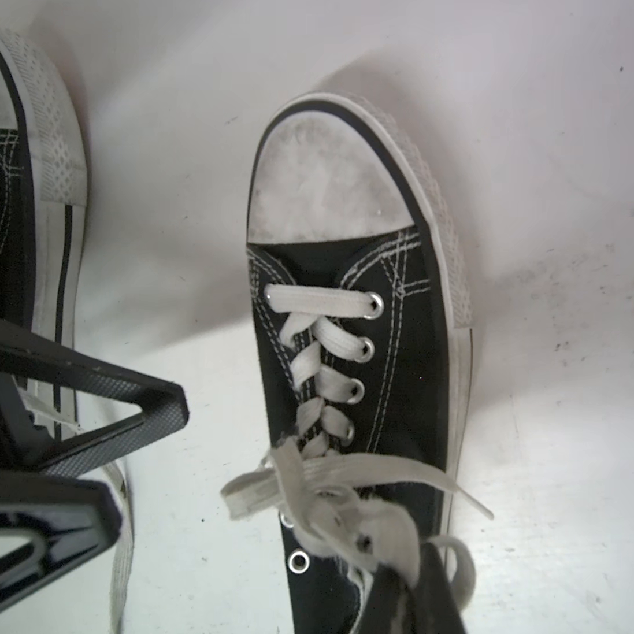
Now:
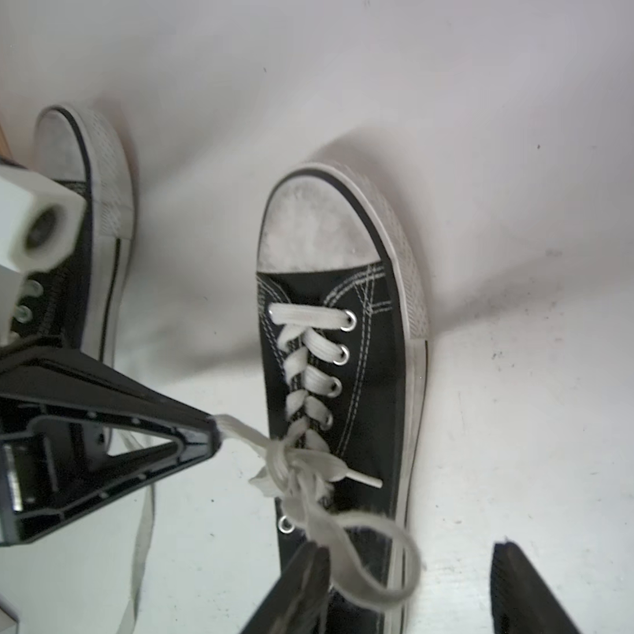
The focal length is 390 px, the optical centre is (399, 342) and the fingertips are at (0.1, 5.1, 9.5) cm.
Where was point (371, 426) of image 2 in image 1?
[403, 438]
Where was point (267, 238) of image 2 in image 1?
[260, 198]
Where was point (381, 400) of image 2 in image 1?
[417, 406]
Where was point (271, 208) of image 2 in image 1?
[265, 156]
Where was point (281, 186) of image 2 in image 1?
[277, 126]
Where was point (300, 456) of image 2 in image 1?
[316, 478]
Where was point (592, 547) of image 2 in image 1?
out of view
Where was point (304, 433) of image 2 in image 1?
[324, 454]
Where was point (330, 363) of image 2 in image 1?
[350, 361]
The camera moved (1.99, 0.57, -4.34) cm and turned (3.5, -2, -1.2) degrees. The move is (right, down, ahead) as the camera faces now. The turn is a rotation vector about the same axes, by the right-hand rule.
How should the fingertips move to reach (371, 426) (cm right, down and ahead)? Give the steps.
In image 1: (403, 438)
Lens distortion: small
With the camera's turn undone = (403, 438) rotated by (-3.5, 2, 1.2) degrees = (415, 464)
Disparity in x = 415 - 371 = 44 px
Pixels from centre = 415 - 399 = 16 px
Depth = (focal length · move right - pixels from centre · move ahead) / disparity = (390 · 1.99 - 16 · (-4.34)) / 44 = (776.1 - (-69.44)) / 44 = 845.54 / 44 = 19.2 cm
Right of the camera ≈ -1.4 cm
Down from the camera ≈ 3.8 cm
From the fingertips = (right, down, depth) - fingertips = (-1.4, 3.8, 19.2) - (0.1, 5.1, 9.5) = (-1.5, -1.3, 9.7) cm
Is that point where the fingertips would close? no
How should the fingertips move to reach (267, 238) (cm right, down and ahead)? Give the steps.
In image 1: (260, 198)
Lens distortion: small
With the camera's turn undone = (260, 198) rotated by (-3.5, 2, 1.2) degrees = (280, 223)
Disparity in y = 223 - 238 = -15 px
Pixels from centre = 223 - 342 = -119 px
Depth = (focal length · move down - pixels from centre · move ahead) / disparity = (390 · 0.57 - (-119) · (-4.34)) / (-15) = (222.3 - 516.46) / (-15) = -294.16 / (-15) = 19.6 cm
Right of the camera ≈ -6.7 cm
Down from the camera ≈ -4.9 cm
From the fingertips = (right, down, depth) - fingertips = (-6.7, -4.9, 19.6) - (0.1, 5.1, 9.5) = (-6.8, -10.0, 10.1) cm
Is that point where the fingertips would close? no
